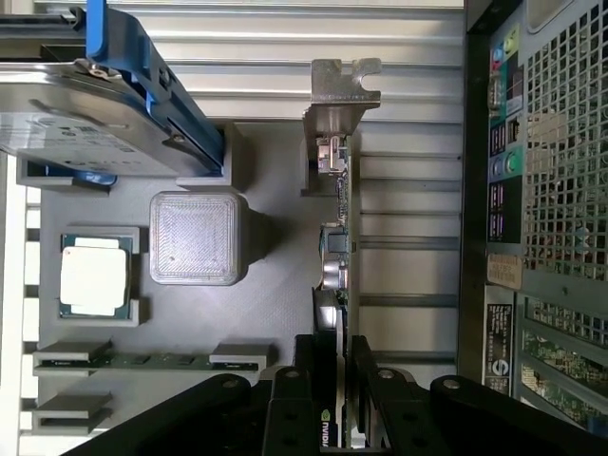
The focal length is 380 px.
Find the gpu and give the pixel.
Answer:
(338, 190)

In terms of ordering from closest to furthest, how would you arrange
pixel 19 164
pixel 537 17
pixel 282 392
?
pixel 282 392 → pixel 537 17 → pixel 19 164

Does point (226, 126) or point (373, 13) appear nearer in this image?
point (226, 126)

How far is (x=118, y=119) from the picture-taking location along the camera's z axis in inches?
5.36

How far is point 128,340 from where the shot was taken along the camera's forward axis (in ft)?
0.826

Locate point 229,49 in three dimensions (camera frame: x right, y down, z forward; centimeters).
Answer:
(-5.2, -12.7, 25.9)

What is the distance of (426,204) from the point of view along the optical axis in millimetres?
256

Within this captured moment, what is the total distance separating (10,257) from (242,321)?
17.0cm

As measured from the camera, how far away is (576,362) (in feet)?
0.627

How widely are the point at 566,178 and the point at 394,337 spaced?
0.144 meters

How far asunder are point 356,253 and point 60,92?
18.7 centimetres

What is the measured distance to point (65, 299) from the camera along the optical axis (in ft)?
0.778

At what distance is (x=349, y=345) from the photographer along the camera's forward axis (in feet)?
0.495

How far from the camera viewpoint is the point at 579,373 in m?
0.192

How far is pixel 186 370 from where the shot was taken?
23.1 centimetres

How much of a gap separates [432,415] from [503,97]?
19.6cm

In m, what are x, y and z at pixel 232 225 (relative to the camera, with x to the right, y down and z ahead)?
(-0.022, -0.002, 0.114)

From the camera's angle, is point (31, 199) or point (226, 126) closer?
point (226, 126)
